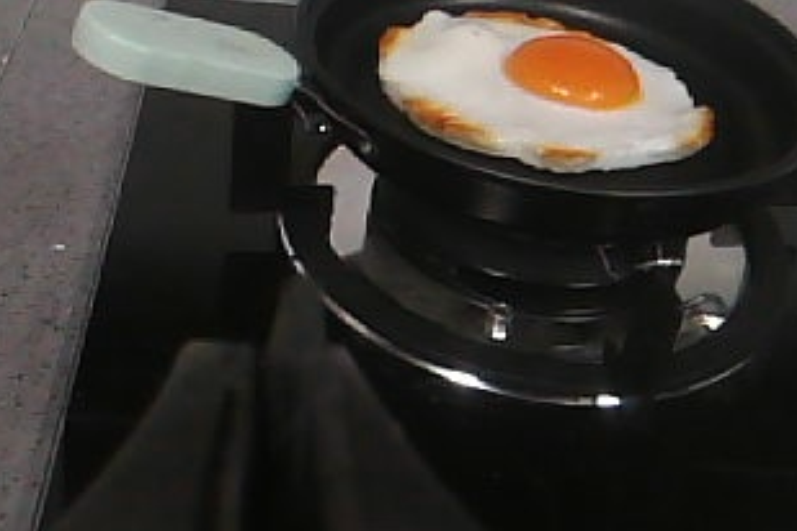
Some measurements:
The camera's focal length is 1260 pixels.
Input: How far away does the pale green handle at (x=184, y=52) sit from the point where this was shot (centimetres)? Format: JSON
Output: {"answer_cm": 32.7}
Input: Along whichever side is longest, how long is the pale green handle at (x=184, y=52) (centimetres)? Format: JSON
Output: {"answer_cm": 6.4}
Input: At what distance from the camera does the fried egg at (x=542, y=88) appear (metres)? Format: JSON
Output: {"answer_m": 0.402}
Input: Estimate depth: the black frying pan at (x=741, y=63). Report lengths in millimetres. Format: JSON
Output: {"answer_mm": 441}
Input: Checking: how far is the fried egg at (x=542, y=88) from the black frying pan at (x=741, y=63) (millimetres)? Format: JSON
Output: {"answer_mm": 87}
